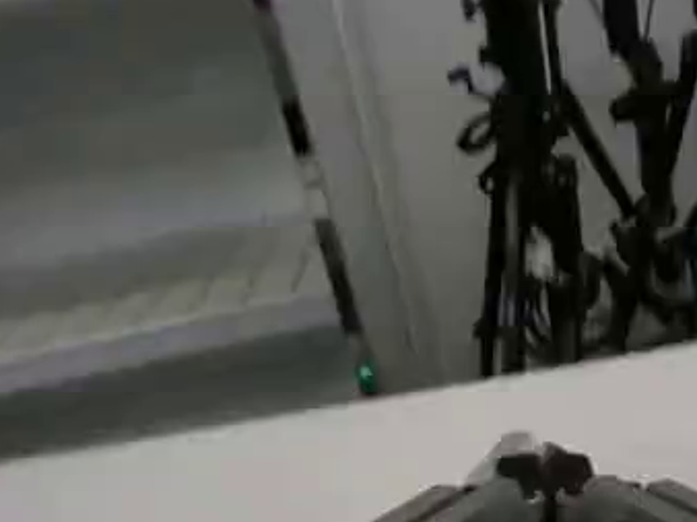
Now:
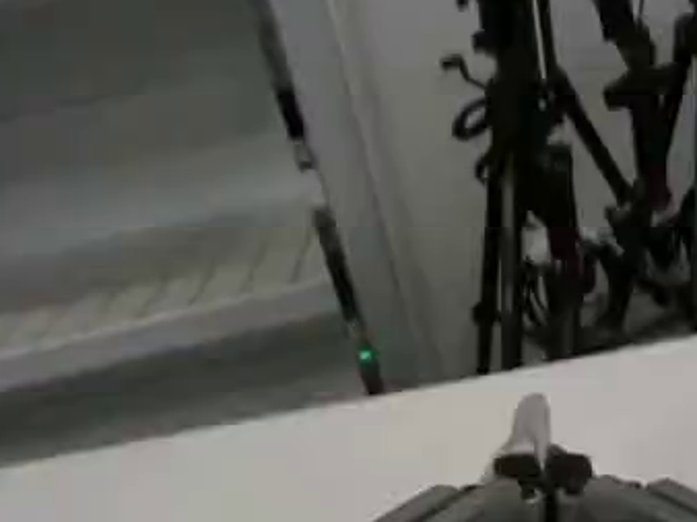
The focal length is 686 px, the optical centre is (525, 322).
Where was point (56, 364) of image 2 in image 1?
[53, 369]
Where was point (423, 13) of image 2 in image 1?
[430, 25]
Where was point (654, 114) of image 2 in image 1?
[660, 130]
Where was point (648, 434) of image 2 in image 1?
[651, 441]
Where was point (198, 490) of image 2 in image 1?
[188, 492]
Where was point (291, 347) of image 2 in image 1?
[292, 359]
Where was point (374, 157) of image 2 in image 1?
[379, 170]
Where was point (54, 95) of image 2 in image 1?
[62, 103]
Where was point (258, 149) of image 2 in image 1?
[261, 162]
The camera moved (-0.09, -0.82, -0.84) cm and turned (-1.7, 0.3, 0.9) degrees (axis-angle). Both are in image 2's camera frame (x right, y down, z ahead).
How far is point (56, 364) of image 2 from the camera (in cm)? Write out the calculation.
Match in image 1: (53, 369)
Lens distortion: too large to triangulate
Depth by eye ~ 72.1 cm
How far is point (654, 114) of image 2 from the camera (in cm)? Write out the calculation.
Match in image 1: (660, 130)
Lens distortion: small
Without the rotation = (660, 130) rotated by (1.7, -0.3, -0.9) degrees = (654, 106)
Parallax in y = 106 - 114 = -8 px, too small to triangulate
Depth by eye ~ 87.1 cm
